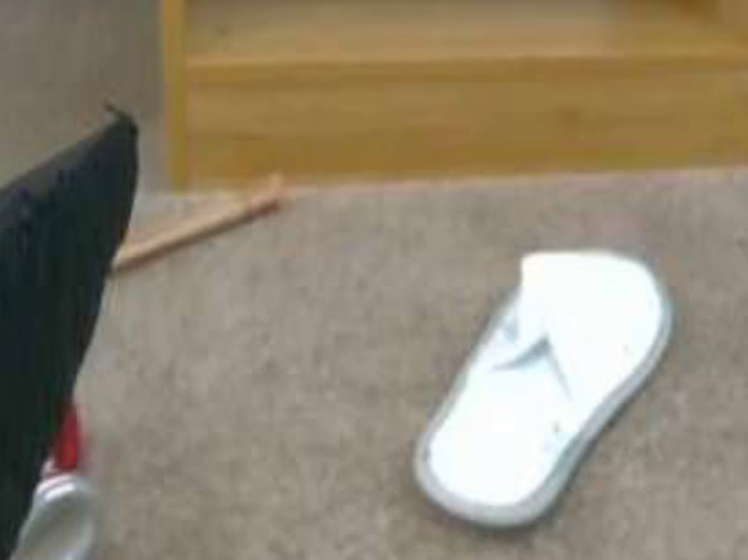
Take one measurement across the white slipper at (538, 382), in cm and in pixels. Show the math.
Physical span: about 9.0 cm
Edge pixels: (476, 348), (608, 422)
Apparent span = sqrt((608 - 476)^2 + (422 - 348)^2) = 151 px
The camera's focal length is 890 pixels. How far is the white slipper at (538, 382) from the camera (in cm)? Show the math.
Depth = focal length * physical span / apparent span = 890 * 9.0 / 151 = 53.0 cm
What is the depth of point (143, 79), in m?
0.956
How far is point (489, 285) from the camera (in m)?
0.676
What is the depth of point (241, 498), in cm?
49.3
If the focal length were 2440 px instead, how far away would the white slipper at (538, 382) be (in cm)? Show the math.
Depth = focal length * physical span / apparent span = 2440 * 9.0 / 151 = 145.4 cm
